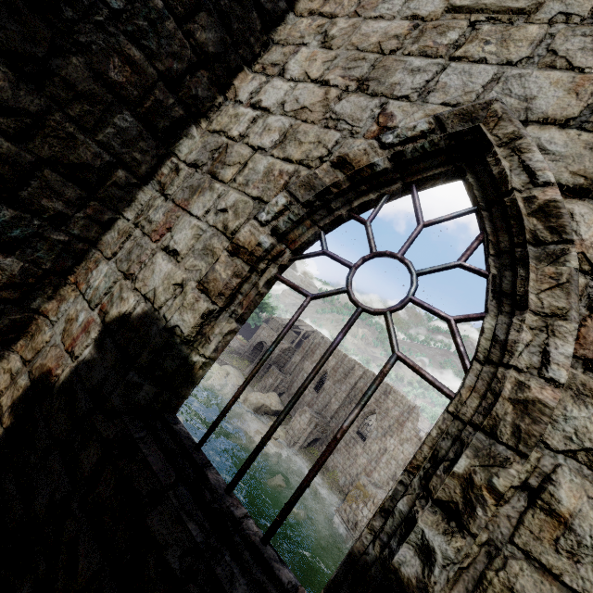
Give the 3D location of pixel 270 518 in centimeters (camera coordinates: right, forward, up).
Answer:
(-167, 1873, -1402)

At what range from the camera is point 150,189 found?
307 cm

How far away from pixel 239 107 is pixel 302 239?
1.77 metres

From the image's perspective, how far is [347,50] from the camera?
108 inches

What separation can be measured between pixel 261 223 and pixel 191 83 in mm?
1813

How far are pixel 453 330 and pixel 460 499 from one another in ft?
2.81

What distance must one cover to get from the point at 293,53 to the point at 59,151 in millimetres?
2393

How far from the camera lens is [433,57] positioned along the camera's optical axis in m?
2.32

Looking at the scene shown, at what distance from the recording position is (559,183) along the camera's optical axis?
1646 millimetres

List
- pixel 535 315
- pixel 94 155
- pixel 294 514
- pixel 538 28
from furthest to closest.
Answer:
pixel 294 514, pixel 94 155, pixel 538 28, pixel 535 315

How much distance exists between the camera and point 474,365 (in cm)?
162

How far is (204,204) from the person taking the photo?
2.70 metres

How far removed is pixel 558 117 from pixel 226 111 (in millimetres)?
2792

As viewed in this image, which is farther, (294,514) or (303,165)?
(294,514)

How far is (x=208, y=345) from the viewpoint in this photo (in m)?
2.29

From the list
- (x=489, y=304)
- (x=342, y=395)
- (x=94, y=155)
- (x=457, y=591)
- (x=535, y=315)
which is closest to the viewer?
(x=457, y=591)

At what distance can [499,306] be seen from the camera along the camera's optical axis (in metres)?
1.65

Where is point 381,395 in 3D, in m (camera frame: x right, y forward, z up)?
(8.17, 28.58, -9.51)

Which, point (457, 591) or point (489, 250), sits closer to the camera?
point (457, 591)

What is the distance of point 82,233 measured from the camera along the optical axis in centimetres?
287

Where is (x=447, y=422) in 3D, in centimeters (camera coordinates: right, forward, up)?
(80, 157, -67)

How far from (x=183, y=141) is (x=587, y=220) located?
3.35m

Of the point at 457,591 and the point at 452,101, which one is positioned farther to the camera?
the point at 452,101
